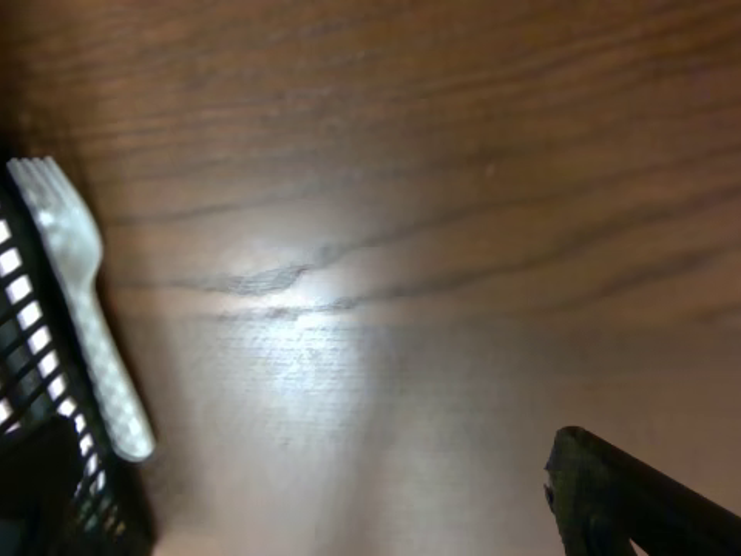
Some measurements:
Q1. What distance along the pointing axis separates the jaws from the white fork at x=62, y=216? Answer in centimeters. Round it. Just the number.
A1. 13

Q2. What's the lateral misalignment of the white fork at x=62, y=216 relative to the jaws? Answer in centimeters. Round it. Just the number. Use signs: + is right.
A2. -10

